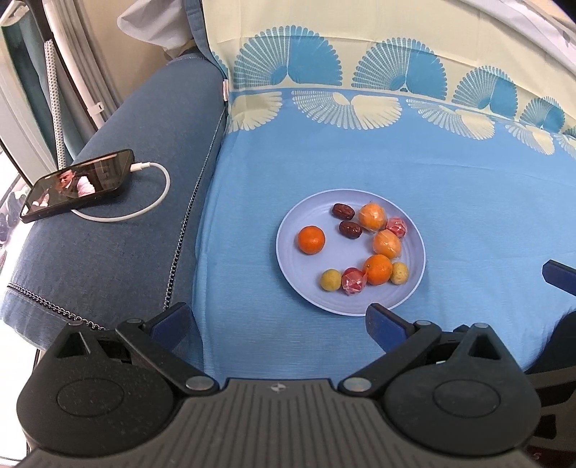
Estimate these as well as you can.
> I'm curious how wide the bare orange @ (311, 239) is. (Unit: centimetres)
3.8 cm
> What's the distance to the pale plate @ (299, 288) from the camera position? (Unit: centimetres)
30.6 cm
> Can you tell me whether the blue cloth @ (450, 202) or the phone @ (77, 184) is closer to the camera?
the phone
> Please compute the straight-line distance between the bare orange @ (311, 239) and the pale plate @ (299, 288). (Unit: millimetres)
67 mm
